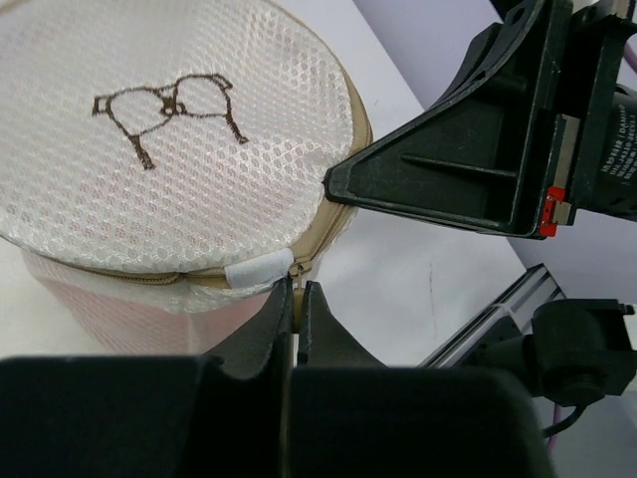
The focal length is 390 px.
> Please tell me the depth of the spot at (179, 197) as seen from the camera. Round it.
Its depth is about 0.14 meters.
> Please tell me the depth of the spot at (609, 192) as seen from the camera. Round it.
Its depth is about 0.18 meters.
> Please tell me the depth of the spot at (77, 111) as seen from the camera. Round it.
Its depth is about 0.15 meters.
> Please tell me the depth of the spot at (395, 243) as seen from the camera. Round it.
Its depth is about 0.47 meters.
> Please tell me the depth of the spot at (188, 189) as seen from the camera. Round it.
Its depth is about 0.14 meters.
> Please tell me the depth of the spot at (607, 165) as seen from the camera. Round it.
Its depth is about 0.17 meters.
